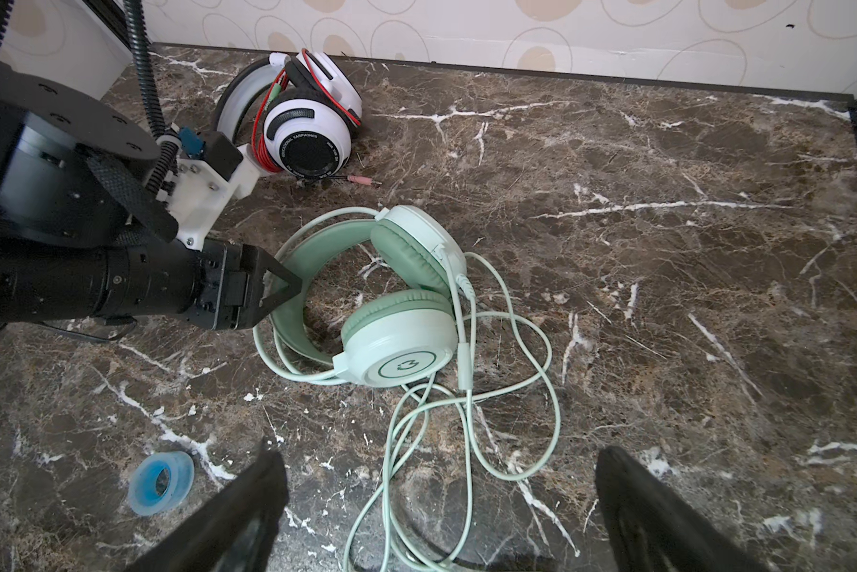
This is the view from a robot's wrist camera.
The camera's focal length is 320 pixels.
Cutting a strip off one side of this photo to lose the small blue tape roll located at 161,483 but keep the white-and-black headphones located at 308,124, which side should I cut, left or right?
left
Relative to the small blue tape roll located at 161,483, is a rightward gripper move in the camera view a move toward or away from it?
away from
